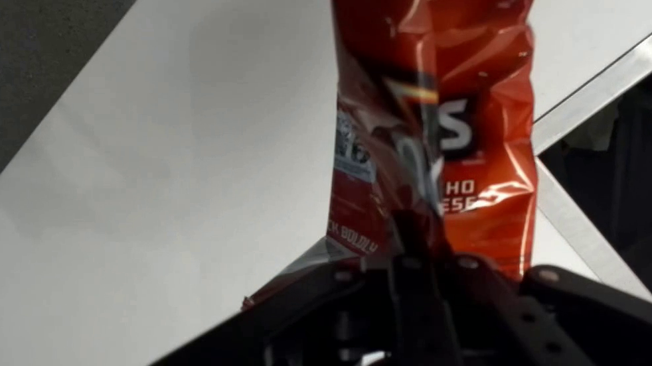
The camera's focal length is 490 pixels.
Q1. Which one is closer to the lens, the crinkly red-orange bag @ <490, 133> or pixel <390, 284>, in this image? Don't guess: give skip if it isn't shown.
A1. Pixel <390, 284>.

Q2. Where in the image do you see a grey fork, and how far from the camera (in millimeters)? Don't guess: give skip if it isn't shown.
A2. skip

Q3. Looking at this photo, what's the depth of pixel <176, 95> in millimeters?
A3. 291 millimeters.

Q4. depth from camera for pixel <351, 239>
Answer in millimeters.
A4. 158 millimeters.

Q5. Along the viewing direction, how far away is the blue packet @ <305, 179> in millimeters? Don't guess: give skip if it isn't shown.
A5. skip

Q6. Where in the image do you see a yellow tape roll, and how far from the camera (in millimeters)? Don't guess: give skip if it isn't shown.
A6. skip

